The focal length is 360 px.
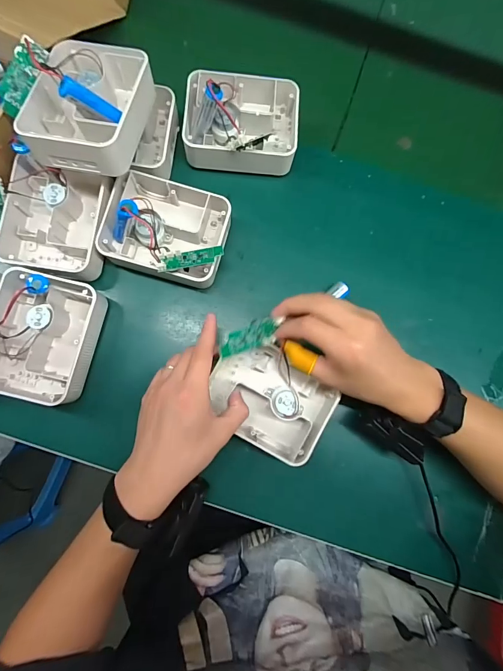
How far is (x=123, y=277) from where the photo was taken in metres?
0.417

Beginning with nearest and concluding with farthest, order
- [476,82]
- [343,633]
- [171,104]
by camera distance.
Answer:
1. [343,633]
2. [171,104]
3. [476,82]

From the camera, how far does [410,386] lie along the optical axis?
31.8 cm

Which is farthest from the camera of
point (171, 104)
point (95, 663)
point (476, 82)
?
point (476, 82)

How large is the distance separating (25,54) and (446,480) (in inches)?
24.14

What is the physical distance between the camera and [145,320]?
1.352 ft

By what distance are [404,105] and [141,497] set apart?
571mm

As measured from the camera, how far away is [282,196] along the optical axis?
0.437m

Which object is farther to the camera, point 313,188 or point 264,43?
point 264,43

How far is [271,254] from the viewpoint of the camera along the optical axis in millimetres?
427

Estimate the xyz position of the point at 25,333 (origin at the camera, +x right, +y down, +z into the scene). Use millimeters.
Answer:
(-244, -2, 384)

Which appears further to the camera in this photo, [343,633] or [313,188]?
[313,188]

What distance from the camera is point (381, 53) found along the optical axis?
0.488 m

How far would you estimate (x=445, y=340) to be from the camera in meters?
0.422

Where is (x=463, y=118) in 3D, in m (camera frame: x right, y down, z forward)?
(0.286, -0.293, 0.480)

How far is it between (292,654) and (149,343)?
33.9 centimetres

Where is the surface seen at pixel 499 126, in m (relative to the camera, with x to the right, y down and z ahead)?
(0.330, -0.277, 0.474)

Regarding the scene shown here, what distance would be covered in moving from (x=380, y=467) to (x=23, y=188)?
0.507m

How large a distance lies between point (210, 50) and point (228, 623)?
693 mm

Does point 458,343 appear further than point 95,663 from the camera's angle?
Yes

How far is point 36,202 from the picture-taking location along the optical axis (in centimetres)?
41.4

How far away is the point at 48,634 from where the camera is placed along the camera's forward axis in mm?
299

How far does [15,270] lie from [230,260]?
22.8 cm
